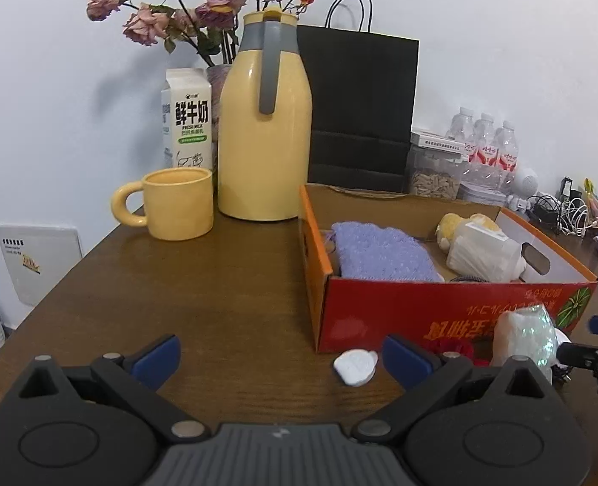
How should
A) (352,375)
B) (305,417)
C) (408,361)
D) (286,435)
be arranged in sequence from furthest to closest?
(352,375), (305,417), (408,361), (286,435)

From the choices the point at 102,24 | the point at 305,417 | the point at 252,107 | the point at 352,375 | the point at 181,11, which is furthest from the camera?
the point at 102,24

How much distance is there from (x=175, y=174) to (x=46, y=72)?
609mm

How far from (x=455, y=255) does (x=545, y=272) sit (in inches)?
5.37

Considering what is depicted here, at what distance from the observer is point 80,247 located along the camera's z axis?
76.0cm

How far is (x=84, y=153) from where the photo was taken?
0.65 meters

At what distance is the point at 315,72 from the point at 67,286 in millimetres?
502

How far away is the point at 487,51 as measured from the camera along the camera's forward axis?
54.6 centimetres

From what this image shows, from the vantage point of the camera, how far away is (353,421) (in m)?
0.18

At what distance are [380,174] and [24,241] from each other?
1057 millimetres

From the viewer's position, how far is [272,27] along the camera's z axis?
0.32m

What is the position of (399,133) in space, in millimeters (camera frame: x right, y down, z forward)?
(184, -199, 535)

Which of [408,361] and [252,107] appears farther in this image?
[252,107]

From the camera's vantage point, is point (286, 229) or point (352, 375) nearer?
point (352, 375)

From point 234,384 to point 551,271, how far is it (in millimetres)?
391

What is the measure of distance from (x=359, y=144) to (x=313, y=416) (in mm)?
479

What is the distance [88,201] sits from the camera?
70.7cm

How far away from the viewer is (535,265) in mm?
342

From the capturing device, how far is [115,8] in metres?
0.39

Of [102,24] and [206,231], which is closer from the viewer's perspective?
[206,231]

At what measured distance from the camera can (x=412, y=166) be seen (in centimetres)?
56.7

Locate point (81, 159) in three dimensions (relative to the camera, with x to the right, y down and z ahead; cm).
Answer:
(-55.5, -22.3, 65.7)

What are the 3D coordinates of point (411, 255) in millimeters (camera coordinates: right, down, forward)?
(104, 11, 282)
